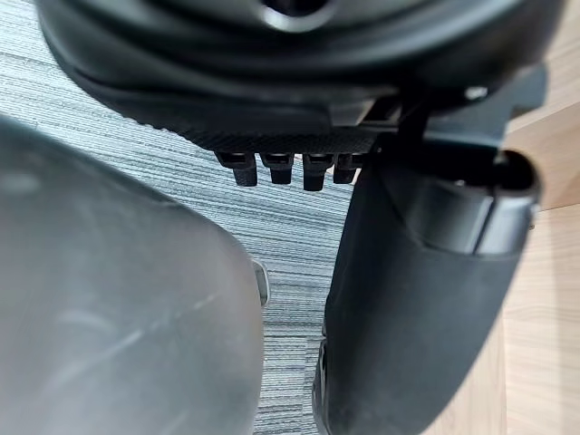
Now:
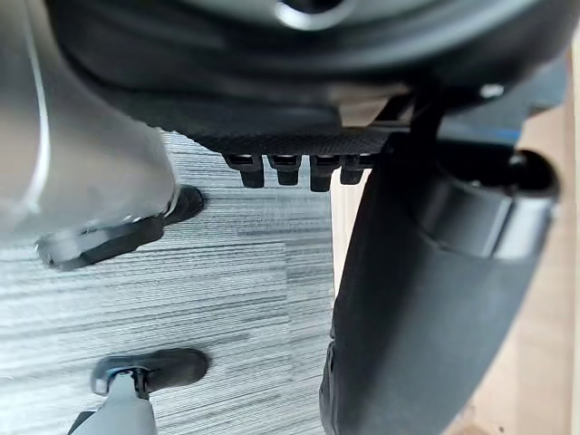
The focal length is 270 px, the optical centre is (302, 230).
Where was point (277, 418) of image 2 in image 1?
out of view
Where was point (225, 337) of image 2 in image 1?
out of view
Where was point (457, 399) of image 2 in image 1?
on the gripper
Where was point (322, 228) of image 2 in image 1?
hidden
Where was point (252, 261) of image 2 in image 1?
[270, 360]
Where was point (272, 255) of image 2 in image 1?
[293, 354]
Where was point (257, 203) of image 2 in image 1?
[285, 292]
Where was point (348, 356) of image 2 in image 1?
on the gripper
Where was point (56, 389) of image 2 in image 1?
out of view
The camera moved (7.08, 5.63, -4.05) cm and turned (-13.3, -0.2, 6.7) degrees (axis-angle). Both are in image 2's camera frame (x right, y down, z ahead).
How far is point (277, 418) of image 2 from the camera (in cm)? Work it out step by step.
Same point in image 1: out of view, so can't triangulate
Depth ≈ 59.9 cm
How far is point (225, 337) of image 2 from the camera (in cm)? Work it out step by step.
Same point in image 1: out of view, so can't triangulate
Depth ≈ 55.5 cm
